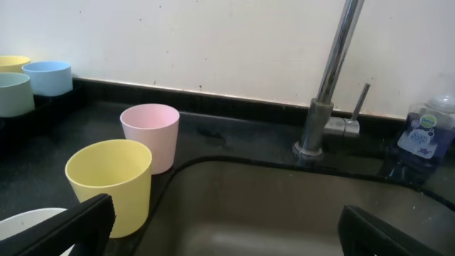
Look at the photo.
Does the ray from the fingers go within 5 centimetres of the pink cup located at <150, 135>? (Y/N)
N.
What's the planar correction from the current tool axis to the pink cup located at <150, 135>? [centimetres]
You'd move 9.9 centimetres to the left and 6.8 centimetres down.
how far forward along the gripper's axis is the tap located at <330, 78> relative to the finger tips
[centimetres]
Estimated 29.0 centimetres.
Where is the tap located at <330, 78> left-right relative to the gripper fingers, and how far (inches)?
Probably 6.2 inches to the right.
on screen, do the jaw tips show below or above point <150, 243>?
In the 2D image, the jaw tips are above point <150, 243>.
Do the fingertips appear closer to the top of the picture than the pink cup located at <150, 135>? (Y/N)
N.
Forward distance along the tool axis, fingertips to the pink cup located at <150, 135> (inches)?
7.2 inches or so.
